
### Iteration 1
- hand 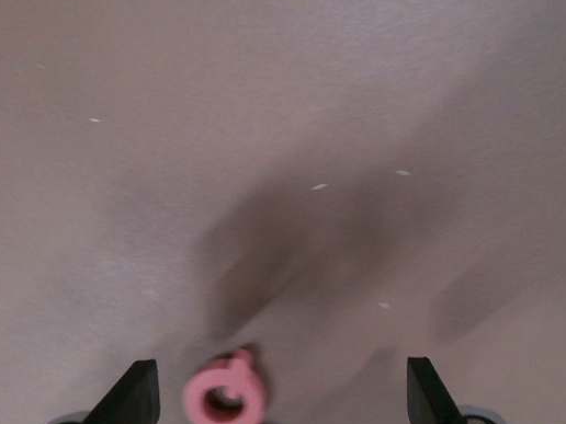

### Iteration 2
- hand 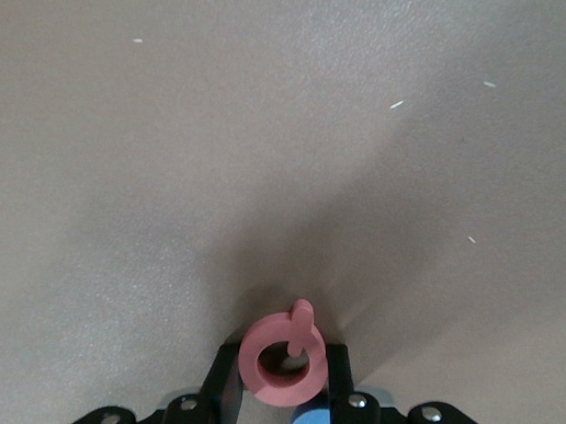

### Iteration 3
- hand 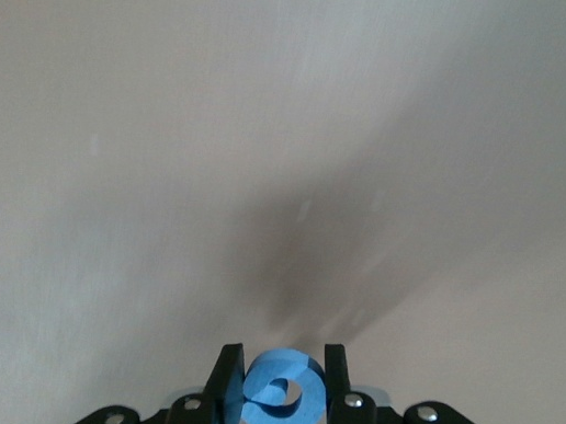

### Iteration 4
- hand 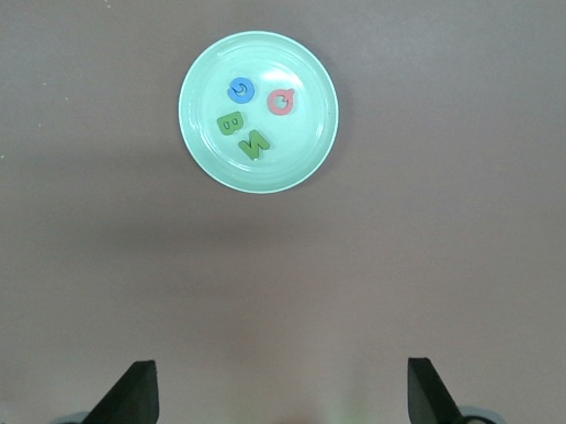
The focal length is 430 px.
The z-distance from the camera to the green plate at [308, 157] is 22 inches.
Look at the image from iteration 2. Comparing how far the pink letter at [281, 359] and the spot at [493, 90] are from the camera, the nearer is the spot at [493, 90].
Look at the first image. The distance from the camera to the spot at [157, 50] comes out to 6 inches.
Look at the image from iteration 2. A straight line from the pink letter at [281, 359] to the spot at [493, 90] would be 5 inches long.
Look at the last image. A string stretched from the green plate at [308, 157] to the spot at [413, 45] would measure 8 inches.
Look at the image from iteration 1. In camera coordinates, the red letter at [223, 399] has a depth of 7 inches.
